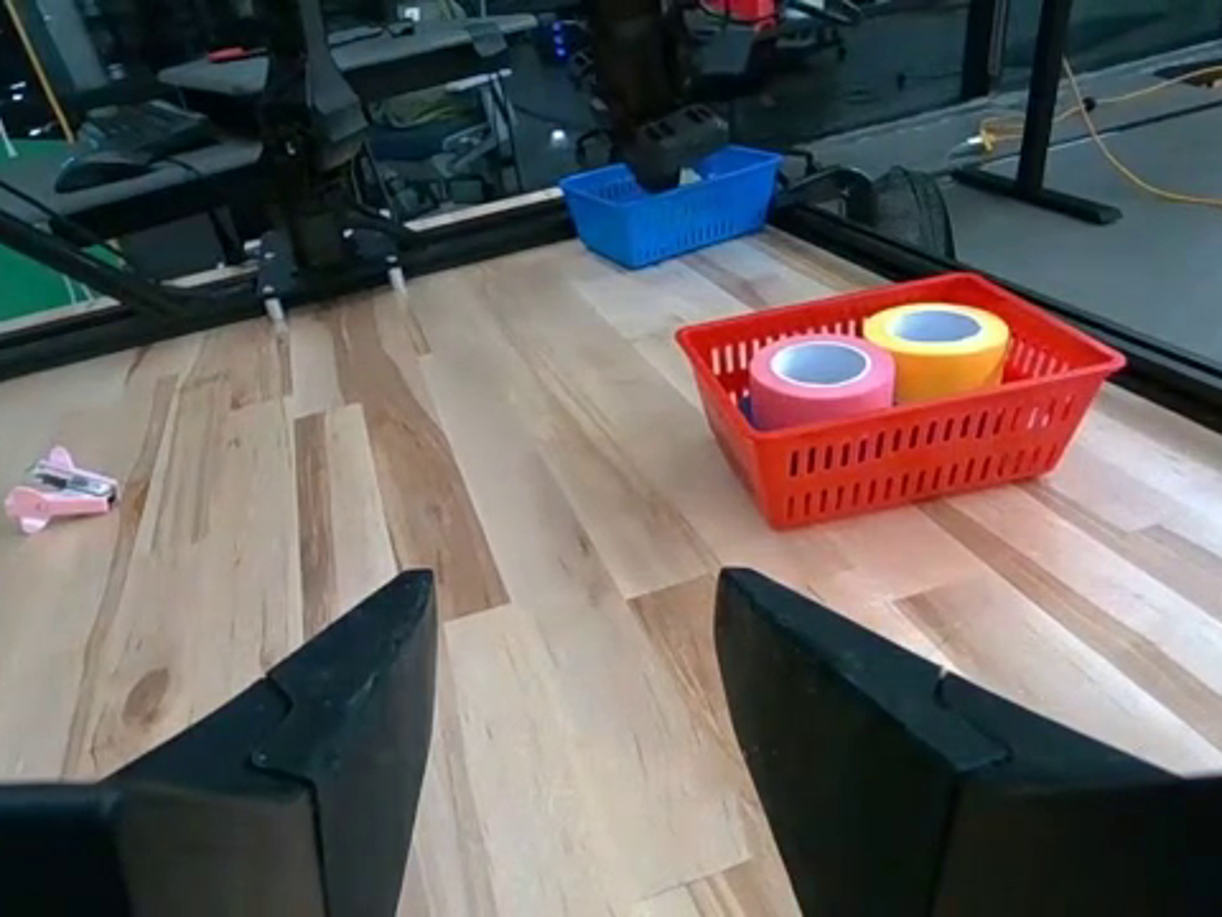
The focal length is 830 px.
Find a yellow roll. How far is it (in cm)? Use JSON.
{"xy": [943, 340], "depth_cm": 37.4}
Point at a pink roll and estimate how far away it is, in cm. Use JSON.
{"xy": [818, 378], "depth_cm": 36.4}
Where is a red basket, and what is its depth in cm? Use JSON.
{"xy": [831, 469], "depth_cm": 33.8}
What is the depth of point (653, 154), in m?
0.548
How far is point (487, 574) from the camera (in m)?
0.365
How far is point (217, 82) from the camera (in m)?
1.155
